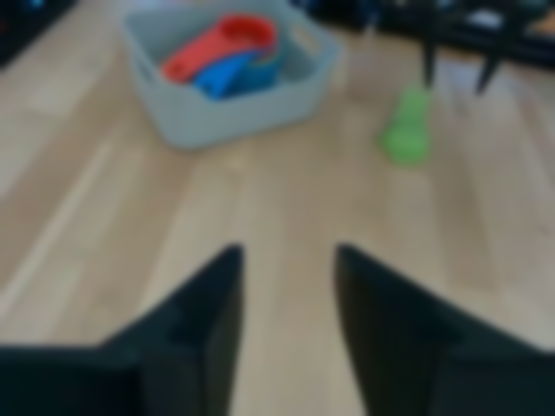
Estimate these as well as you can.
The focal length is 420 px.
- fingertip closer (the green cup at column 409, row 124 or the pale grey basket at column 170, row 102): the pale grey basket
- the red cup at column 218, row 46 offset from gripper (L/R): left by 42mm
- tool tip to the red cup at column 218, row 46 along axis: 349mm
